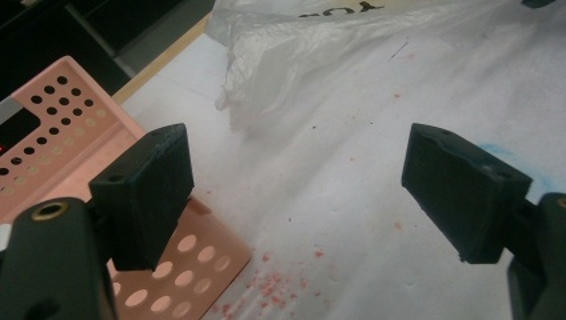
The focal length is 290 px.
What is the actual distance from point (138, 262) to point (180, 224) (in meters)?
0.05

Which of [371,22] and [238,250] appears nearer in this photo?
[238,250]

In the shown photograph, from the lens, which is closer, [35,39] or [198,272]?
[198,272]

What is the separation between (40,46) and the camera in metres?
1.28

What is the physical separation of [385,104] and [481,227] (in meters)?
0.15

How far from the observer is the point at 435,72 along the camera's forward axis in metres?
0.20

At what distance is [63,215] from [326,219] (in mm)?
131

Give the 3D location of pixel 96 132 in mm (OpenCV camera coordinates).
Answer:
(-209, -31, 324)

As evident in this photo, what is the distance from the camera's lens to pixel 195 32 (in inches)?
18.46

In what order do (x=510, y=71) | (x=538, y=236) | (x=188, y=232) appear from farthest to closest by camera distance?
(x=510, y=71)
(x=188, y=232)
(x=538, y=236)

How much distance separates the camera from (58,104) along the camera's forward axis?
29.5 centimetres

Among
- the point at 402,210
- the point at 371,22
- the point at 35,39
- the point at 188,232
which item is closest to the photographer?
the point at 188,232

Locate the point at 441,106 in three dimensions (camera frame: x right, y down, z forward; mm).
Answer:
(104, -35, 187)

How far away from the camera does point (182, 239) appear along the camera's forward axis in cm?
12.5

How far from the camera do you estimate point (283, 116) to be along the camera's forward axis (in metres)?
0.24

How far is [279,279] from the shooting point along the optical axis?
159 mm

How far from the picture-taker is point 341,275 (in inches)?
5.86

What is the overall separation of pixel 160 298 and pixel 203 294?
2.7 cm

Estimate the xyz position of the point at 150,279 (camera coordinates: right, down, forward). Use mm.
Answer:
(-56, 51, 121)

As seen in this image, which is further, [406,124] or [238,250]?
[406,124]

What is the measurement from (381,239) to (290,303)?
58 millimetres

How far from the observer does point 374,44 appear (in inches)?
9.82

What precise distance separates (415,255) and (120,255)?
12.9 cm
